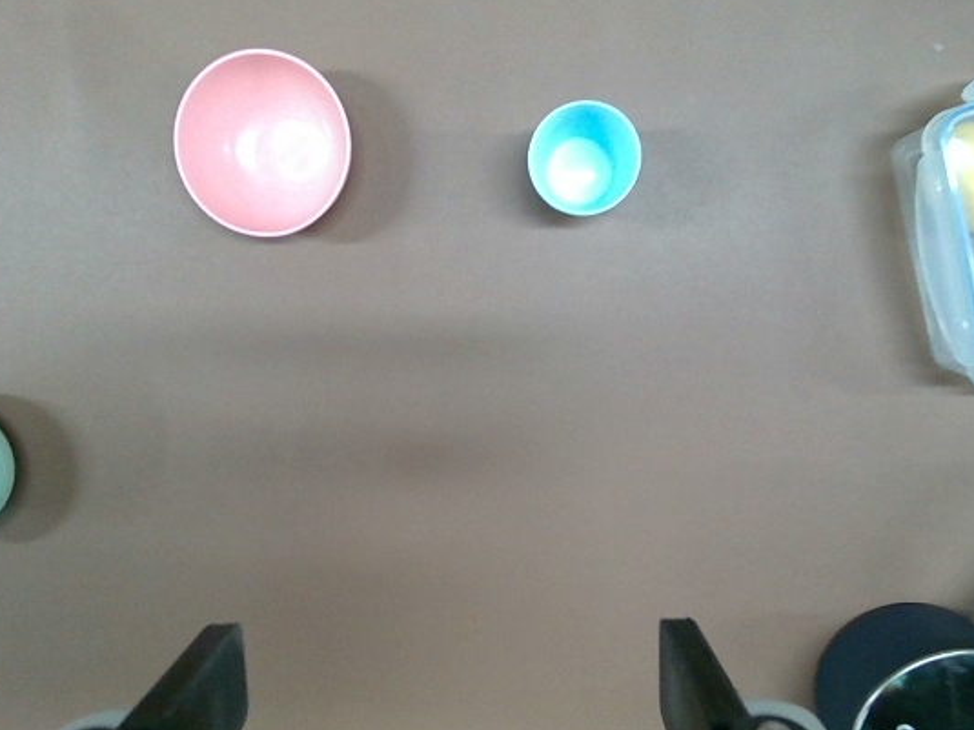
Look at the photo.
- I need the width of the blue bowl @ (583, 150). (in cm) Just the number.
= 8
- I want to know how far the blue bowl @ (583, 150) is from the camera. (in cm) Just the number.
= 55
